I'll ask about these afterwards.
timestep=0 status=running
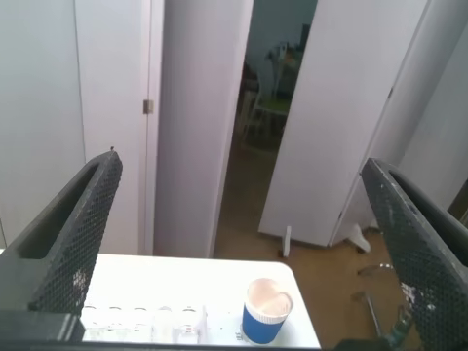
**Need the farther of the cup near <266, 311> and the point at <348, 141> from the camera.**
the point at <348, 141>

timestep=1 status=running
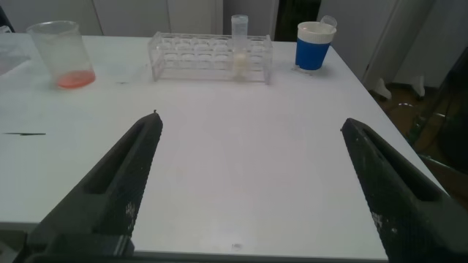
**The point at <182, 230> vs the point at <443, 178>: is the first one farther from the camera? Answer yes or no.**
no

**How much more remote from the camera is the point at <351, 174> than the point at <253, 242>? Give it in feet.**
about 0.2 ft

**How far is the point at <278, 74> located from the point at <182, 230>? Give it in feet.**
about 1.3 ft

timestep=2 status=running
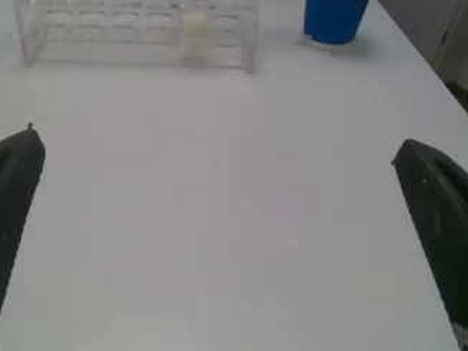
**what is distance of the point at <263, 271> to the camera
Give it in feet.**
about 1.0 ft

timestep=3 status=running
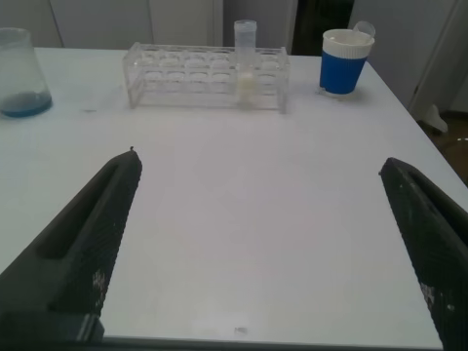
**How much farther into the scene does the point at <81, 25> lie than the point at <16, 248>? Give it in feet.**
about 3.4 ft

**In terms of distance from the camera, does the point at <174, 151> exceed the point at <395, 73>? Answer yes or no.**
no

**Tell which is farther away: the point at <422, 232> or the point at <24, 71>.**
the point at <24, 71>

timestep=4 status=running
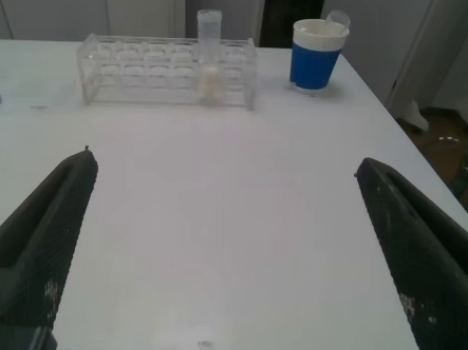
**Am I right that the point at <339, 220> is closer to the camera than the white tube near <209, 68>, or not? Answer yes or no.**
yes

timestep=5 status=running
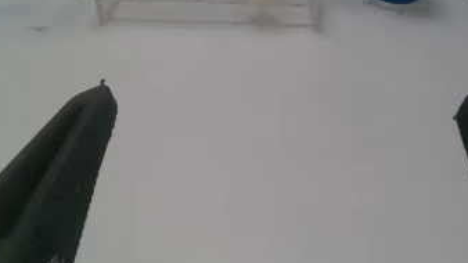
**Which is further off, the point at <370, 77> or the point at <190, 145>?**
the point at <370, 77>

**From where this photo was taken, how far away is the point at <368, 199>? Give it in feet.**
about 1.0 ft

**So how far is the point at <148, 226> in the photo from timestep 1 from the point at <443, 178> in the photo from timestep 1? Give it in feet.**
about 4.9 ft

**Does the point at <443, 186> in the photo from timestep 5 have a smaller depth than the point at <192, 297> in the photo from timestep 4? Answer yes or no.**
no

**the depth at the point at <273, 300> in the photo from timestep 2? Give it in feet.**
about 0.9 ft

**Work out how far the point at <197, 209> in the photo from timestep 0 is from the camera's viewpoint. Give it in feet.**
about 4.4 ft

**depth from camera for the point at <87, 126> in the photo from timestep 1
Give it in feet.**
about 1.2 ft

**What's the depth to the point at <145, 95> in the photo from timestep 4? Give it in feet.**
about 1.6 ft

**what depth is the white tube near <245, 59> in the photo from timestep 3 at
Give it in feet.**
about 1.5 ft

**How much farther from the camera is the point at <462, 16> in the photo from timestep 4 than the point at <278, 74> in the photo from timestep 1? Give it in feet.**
3.7 ft

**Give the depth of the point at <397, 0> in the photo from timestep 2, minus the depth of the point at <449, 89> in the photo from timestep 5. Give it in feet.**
4.0 ft

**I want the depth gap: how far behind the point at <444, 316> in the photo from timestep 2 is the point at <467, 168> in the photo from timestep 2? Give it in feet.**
about 0.3 ft

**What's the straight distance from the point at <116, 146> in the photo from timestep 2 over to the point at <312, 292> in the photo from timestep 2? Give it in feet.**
about 0.6 ft

